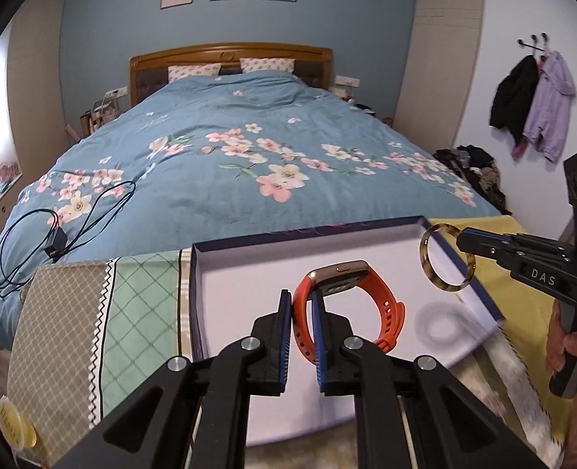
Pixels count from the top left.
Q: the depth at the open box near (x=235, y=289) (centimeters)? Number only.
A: 22.8
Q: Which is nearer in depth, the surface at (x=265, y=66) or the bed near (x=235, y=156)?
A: bed near (x=235, y=156)
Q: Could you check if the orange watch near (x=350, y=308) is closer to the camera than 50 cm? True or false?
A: true
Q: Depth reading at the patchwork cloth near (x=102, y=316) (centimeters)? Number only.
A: 18.0
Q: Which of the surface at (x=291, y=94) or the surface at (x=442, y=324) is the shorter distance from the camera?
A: surface at (x=442, y=324)
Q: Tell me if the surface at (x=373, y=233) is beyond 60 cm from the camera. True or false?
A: false
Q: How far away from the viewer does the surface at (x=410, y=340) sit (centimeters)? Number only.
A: 19.5
